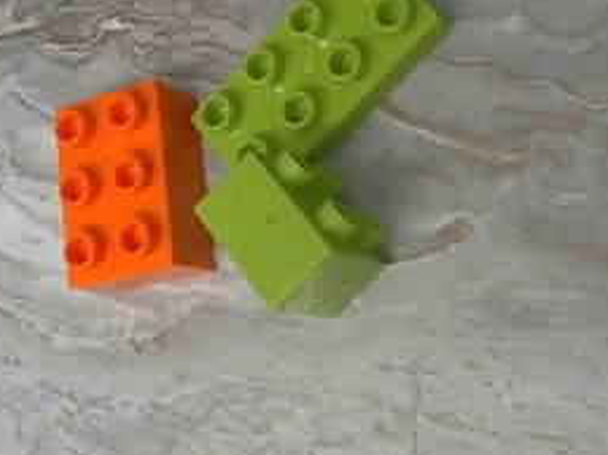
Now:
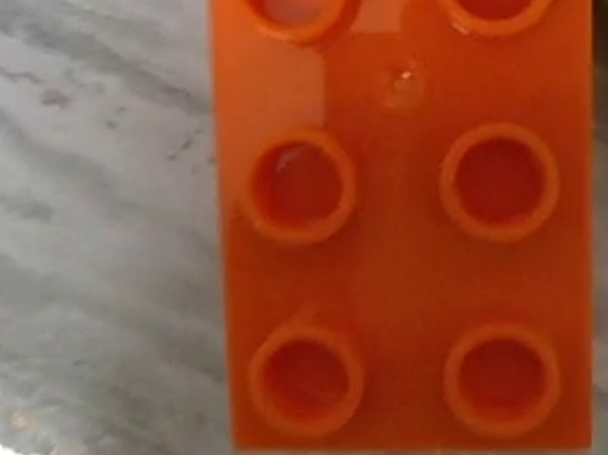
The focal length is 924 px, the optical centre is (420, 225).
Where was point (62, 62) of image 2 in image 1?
[44, 184]
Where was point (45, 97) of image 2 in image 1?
[39, 198]
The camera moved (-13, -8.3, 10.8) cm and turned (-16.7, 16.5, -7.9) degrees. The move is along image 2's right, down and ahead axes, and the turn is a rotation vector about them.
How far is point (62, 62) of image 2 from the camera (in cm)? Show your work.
Match in image 1: (44, 184)
Lens distortion: small
Corrected for the turn = (44, 184) rotated by (16.7, -16.5, 7.9) degrees = (-332, -225)
Parallax in x = -332 - 62 = -394 px
Pixels from centre = -332 - 420 = -752 px
Depth = (focal length · move right - pixels from centre · move ahead) / parallax = (924 · (-13) - (-752) · 10.8) / (-394) = (-12012 - (-8121.6)) / (-394) = -3890.4 / (-394) = 9.9 cm
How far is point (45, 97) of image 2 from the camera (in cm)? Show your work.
Match in image 1: (39, 198)
Lens distortion: small
Corrected for the turn = (39, 198) rotated by (16.7, -16.5, 7.9) degrees = (-339, -207)
Parallax in x = -339 - 45 = -384 px
Pixels from centre = -339 - 420 = -759 px
Depth = (focal length · move right - pixels from centre · move ahead) / parallax = (924 · (-13) - (-759) · 10.8) / (-384) = (-12012 - (-8197.2)) / (-384) = -3814.8 / (-384) = 9.9 cm
